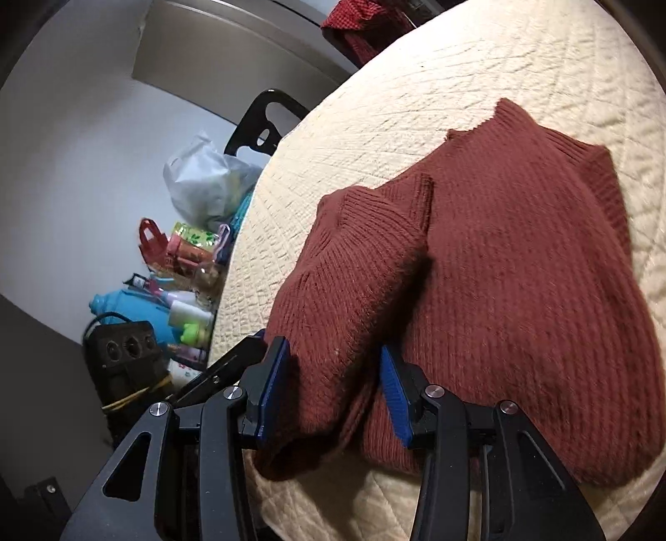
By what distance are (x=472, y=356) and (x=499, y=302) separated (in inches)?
0.99

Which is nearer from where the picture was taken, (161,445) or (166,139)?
(161,445)

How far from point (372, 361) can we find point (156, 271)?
87.9 cm

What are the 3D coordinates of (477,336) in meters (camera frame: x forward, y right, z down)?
(0.092, 0.061, 0.025)

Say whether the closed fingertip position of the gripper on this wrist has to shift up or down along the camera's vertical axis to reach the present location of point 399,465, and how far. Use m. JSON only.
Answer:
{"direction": "down", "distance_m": 0.050}

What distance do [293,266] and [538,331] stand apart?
26.0 centimetres

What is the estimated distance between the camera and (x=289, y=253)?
12.61 inches

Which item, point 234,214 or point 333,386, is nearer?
point 333,386

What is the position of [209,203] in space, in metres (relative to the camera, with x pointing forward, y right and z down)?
(0.858, -0.458, -0.280)

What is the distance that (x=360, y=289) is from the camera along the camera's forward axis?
115 mm

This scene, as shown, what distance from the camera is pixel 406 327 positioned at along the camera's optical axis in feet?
0.401

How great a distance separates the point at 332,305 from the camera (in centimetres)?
12.1

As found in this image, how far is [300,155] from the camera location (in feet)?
1.594

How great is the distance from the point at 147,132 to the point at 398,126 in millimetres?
1253

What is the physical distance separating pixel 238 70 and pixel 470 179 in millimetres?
1278

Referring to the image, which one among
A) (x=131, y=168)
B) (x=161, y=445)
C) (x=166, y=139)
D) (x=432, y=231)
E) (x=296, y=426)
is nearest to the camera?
(x=161, y=445)

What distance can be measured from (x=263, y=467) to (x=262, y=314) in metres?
0.228

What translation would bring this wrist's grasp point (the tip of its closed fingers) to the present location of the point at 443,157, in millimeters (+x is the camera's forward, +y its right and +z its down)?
(23, 77, -121)

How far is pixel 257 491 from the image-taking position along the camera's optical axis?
185 mm

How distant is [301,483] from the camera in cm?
15.0

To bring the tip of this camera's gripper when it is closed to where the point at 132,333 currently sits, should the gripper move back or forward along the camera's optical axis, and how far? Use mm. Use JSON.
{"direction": "forward", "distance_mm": 46}

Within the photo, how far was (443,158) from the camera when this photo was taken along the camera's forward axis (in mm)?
150

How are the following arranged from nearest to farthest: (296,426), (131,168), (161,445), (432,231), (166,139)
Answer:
(161,445) < (296,426) < (432,231) < (131,168) < (166,139)

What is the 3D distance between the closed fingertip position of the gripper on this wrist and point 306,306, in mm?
26

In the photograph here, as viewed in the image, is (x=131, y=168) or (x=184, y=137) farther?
(x=184, y=137)

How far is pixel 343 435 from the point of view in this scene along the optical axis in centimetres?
10.7

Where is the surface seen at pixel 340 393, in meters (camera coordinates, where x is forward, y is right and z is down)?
(0.106, 0.004, 0.052)
